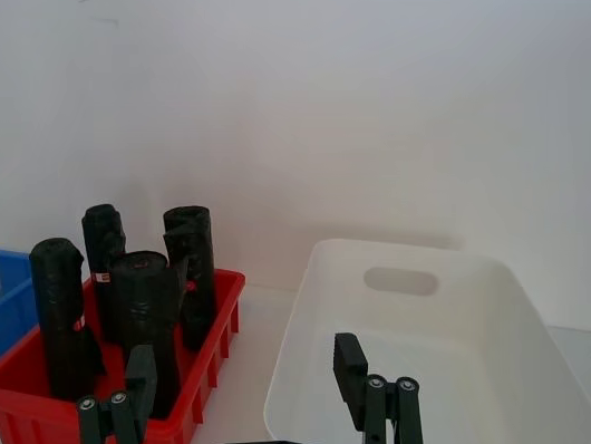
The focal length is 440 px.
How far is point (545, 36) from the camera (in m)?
0.430
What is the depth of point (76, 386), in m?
0.407
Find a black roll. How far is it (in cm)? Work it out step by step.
Position in the image: (74, 360)
Edges: (39, 323), (83, 316)
Apparent span = √((83 - 39)² + (323 - 316)²) = 45 px
Physical span ≈ 3.8 cm
Distance from the camera = focal length · physical span / apparent span = 440 · 3.8 / 45 = 37.2 cm
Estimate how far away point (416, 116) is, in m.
0.491
